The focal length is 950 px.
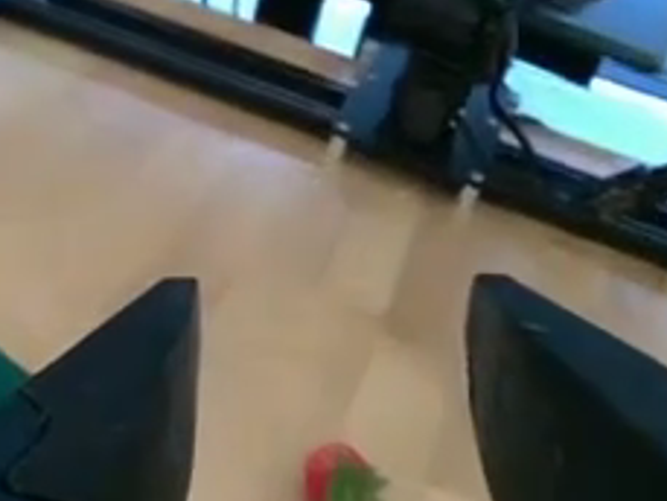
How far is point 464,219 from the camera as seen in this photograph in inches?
28.48

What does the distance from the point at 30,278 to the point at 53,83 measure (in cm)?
23.4

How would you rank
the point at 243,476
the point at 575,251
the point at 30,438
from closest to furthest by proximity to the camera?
the point at 30,438 → the point at 243,476 → the point at 575,251

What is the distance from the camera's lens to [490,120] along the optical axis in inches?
31.01

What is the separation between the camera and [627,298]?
698mm

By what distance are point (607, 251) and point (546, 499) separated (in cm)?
68.6

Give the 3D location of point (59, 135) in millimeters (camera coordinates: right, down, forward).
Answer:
(-194, -81, 649)

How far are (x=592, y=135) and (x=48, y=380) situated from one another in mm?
911

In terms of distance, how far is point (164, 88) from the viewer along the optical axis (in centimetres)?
75.3

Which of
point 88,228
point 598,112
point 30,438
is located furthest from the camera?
point 598,112

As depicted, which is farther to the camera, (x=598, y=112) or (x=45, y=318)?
(x=598, y=112)

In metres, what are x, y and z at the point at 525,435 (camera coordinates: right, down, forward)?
(0.017, 0.017, 0.089)

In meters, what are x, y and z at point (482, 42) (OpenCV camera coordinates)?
(0.105, -0.149, 0.676)

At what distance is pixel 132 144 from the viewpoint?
66.8 centimetres

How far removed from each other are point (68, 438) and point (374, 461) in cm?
44.2

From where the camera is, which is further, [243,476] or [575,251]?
[575,251]

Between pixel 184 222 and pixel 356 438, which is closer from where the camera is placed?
pixel 356 438

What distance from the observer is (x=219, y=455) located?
0.466 m

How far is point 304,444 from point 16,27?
0.465 meters

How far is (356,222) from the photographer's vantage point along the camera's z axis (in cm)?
67.6

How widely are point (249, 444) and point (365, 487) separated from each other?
6.9cm

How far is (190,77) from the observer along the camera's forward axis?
2.507 feet

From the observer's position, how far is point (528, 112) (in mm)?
950
